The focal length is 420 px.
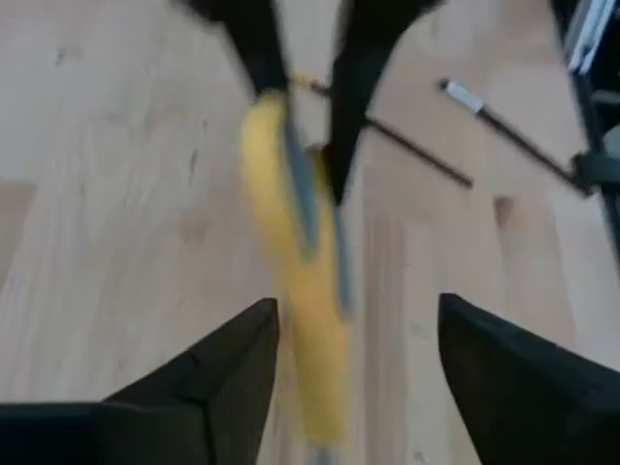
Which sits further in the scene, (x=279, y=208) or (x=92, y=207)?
(x=92, y=207)

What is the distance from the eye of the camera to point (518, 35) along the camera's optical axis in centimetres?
36.1

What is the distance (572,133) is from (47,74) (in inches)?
14.84

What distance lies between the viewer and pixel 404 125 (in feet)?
0.973

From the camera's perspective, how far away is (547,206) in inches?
11.51

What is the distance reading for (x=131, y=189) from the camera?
240 mm

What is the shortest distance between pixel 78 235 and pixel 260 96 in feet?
0.494

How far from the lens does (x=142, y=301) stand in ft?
0.714

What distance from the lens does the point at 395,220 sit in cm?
26.5

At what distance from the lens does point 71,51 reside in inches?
10.60

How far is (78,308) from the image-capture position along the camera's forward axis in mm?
211

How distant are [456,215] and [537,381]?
0.223 m

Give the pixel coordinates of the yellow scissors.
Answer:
(292,297)

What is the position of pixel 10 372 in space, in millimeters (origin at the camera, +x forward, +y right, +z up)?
(194, -139, -65)

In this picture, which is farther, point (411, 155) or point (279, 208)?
point (411, 155)

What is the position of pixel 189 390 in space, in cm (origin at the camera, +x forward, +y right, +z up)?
(6.1, -1.8, -2.3)

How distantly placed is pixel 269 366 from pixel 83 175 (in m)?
0.199

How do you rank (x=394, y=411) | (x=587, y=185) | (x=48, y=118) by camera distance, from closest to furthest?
(x=394, y=411), (x=48, y=118), (x=587, y=185)
